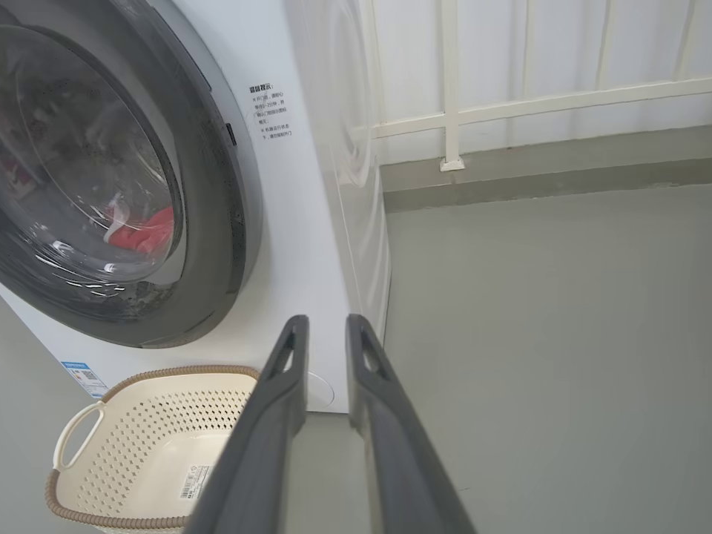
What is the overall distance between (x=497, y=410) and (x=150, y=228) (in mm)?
561

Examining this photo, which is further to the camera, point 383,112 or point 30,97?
point 383,112

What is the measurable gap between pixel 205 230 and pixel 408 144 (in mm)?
836

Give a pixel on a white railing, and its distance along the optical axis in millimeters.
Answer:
(449, 82), 916 millimeters

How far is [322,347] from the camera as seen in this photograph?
469mm

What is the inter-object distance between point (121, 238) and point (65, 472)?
1.060 ft

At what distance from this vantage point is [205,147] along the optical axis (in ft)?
0.940

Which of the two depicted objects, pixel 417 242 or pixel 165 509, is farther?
pixel 417 242

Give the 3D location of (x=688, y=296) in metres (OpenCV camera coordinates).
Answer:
(0.565, 0.050, 0.660)

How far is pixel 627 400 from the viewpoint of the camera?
0.524m

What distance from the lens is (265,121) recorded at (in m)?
0.311

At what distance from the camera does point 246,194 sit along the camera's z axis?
32.1 centimetres

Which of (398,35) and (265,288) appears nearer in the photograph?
(265,288)

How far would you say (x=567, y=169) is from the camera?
95.6cm

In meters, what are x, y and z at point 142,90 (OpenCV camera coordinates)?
(-0.178, -0.148, 0.281)

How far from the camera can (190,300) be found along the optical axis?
390 millimetres

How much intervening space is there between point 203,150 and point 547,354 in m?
0.585

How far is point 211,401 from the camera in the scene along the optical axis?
1.821ft
